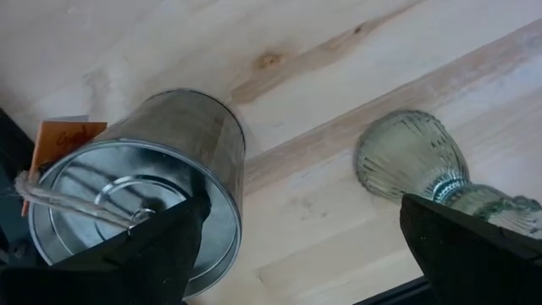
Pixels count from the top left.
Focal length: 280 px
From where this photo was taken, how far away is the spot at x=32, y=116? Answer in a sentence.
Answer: Its depth is about 170 mm.
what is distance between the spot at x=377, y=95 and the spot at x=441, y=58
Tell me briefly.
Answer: Just about 46 mm.
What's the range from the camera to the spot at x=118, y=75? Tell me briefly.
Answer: 164 mm or so.
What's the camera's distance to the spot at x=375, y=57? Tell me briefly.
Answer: Approximately 171 mm.
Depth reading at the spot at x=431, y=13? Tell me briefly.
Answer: 162 mm or so.
